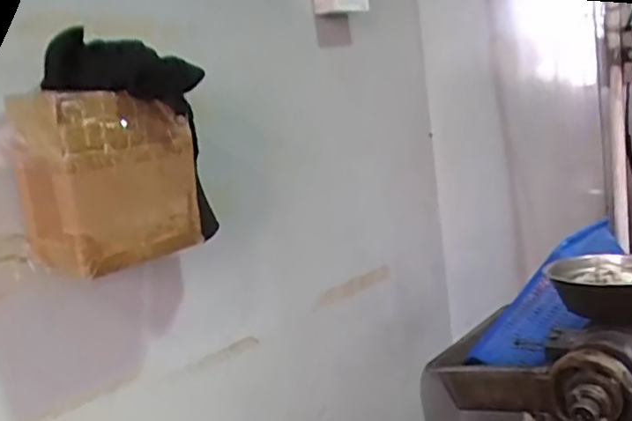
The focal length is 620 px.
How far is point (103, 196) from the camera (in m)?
0.599
